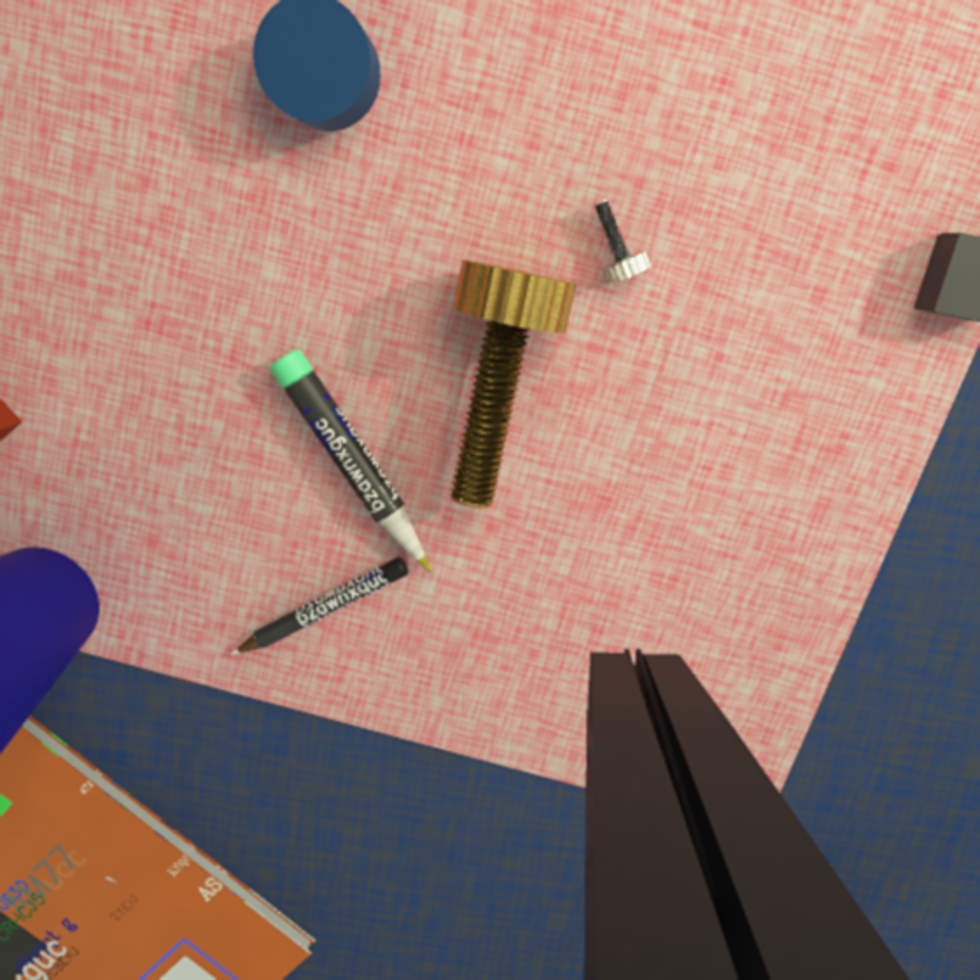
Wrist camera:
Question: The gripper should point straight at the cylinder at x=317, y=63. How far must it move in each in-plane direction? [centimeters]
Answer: Just 8.7 centimetres left and 10.9 centimetres up.

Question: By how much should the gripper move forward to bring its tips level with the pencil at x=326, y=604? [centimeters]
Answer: About 28.2 centimetres.

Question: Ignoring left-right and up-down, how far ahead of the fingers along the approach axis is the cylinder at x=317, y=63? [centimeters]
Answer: Approximately 27.0 centimetres.

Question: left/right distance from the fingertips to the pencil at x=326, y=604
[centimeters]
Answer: For the pencil at x=326, y=604: 10.0 centimetres left.

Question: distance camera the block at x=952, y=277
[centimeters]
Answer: Maybe 35.2 centimetres.

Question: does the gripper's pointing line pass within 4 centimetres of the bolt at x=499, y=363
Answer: Yes.

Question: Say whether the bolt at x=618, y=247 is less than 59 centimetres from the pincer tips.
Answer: Yes.

